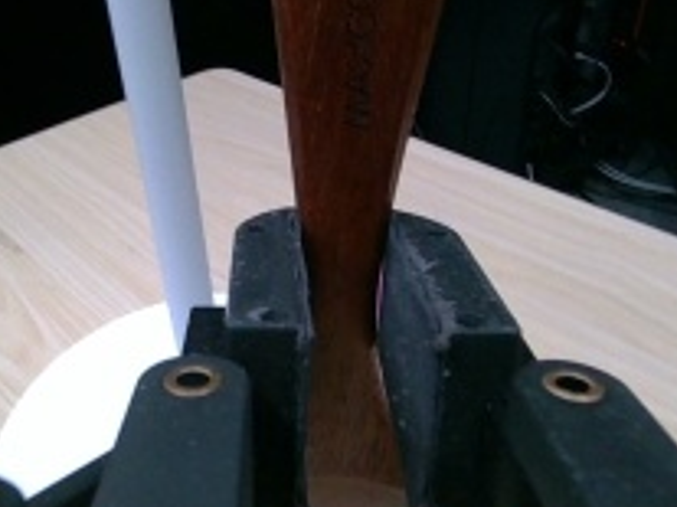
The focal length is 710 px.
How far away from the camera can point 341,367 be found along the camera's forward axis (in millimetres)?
103

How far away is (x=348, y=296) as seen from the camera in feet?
0.32

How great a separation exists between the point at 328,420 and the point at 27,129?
1.22 meters

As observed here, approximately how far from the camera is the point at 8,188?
54.9 cm

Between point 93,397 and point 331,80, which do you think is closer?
point 331,80

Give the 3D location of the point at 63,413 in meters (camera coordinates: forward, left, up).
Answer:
(0.348, 0.138, -0.080)

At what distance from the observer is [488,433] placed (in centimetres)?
7.7

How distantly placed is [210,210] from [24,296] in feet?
0.47

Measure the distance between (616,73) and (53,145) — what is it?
143.4cm

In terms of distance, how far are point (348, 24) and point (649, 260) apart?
16.93 inches

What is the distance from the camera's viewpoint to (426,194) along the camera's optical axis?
53.0 cm

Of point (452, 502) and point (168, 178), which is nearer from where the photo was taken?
point (452, 502)

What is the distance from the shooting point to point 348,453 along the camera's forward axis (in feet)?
0.36

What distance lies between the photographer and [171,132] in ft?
0.79

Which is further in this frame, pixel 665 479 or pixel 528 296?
pixel 528 296

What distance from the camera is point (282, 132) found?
619 millimetres

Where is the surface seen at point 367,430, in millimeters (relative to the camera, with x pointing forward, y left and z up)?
(108, -4, -26)

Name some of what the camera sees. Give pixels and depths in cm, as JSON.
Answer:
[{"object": "dark wooden spoon", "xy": [364, 53], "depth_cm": 7.9}, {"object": "tall pole", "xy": [142, 70], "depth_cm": 22.8}]
